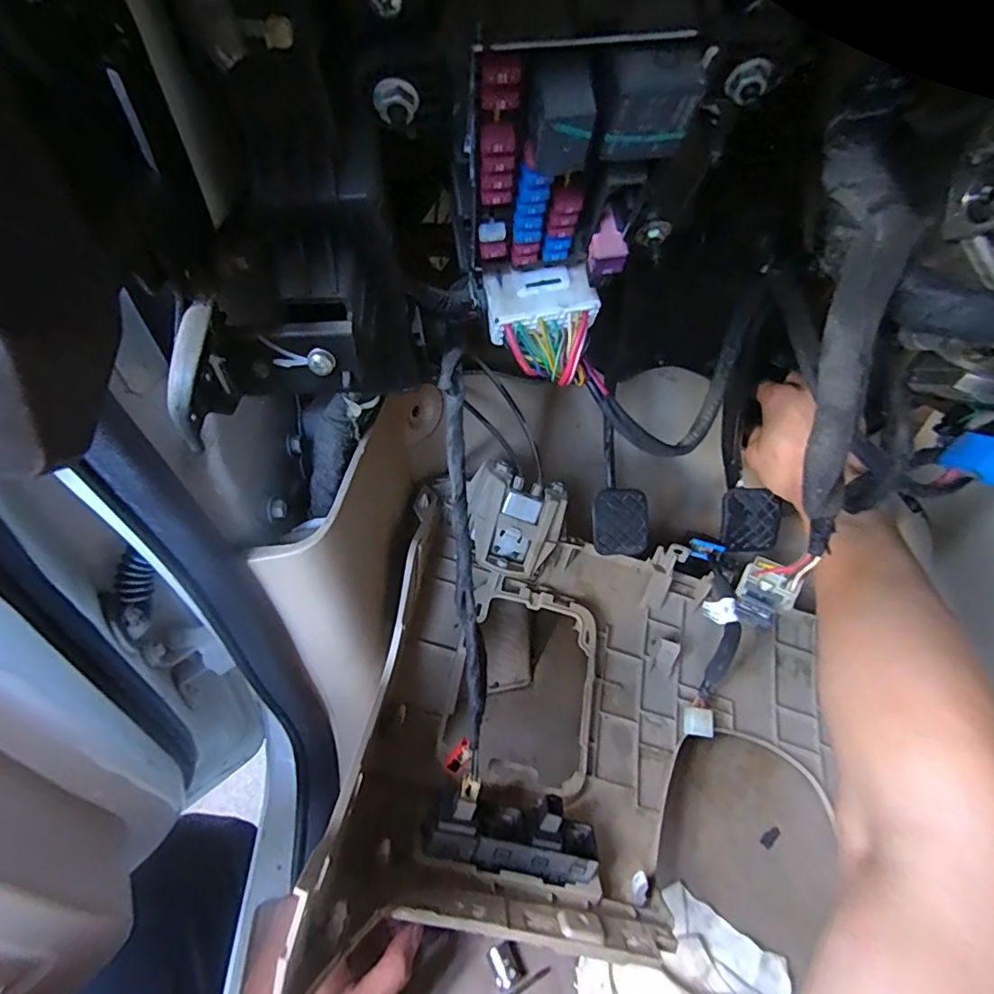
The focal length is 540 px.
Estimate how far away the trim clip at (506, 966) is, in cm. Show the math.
Edges: (498, 943), (515, 986)
Actual size ≈ 3.6 cm
Size in the image = √((515 - 498)² + (986 - 943)²) = 46 px
Depth = focal length × actual size / size in the image = 540 × 3.6 / 46 = 42.3 cm
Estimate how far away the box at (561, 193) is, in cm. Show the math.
Edges: (686, 31), (531, 377)
Actual size ≈ 15.0 cm
Size in the image = √((686 - 531)² + (377 - 31)²) = 379 px
Depth = focal length × actual size / size in the image = 540 × 15.0 / 379 = 21.4 cm
